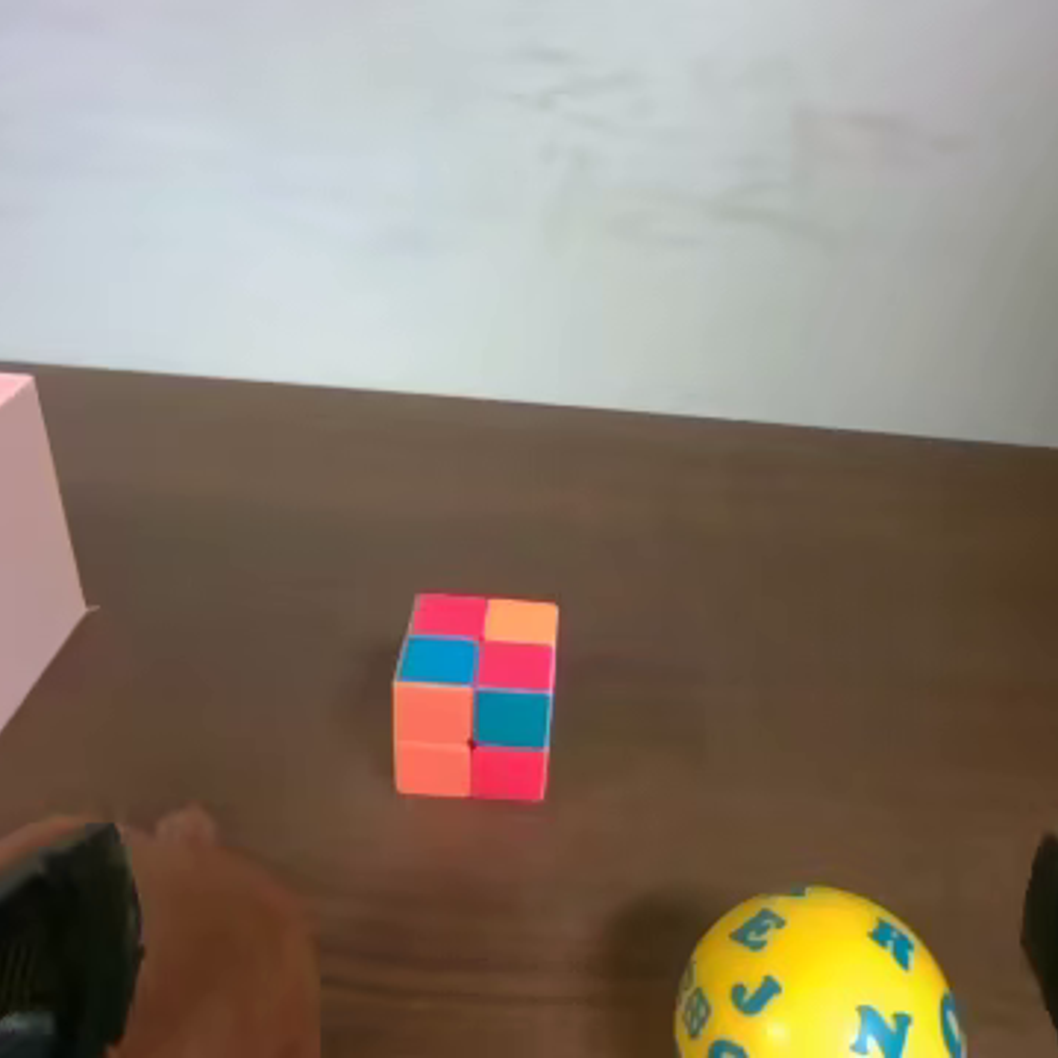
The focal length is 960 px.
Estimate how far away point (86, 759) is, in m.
0.323
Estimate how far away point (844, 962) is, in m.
0.209
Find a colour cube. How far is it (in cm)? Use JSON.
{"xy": [474, 680], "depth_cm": 30.6}
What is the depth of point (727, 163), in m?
0.553
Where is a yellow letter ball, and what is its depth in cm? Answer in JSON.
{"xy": [815, 983], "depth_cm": 20.6}
